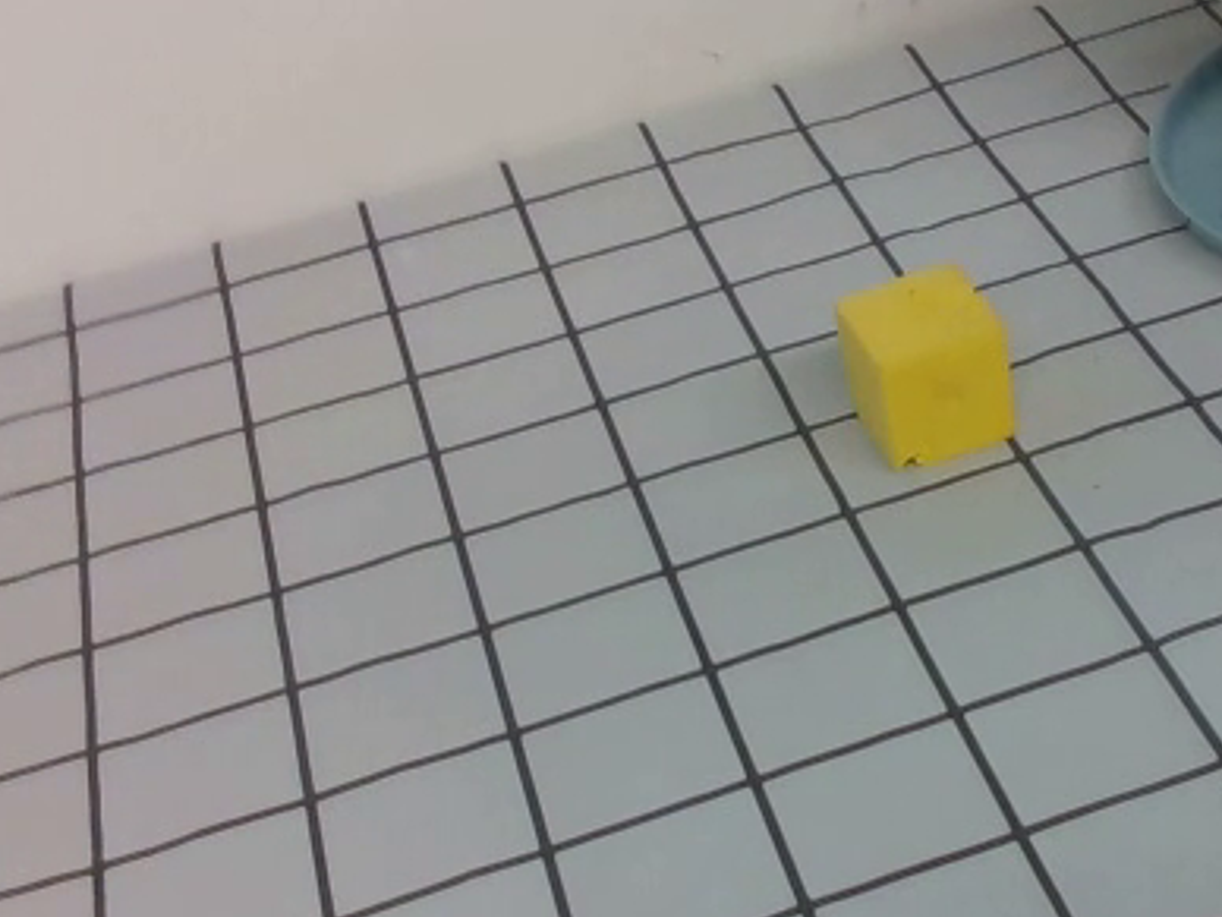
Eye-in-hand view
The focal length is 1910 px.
Prompt: Do you think the yellow block near (921,338) is narrow enough for the gripper fingers if they open to 9cm? Return a boolean.
Response: True

Prompt: Should the yellow block near (921,338) go left or right if it is to be horizontally centred in this photo?
Response: Left

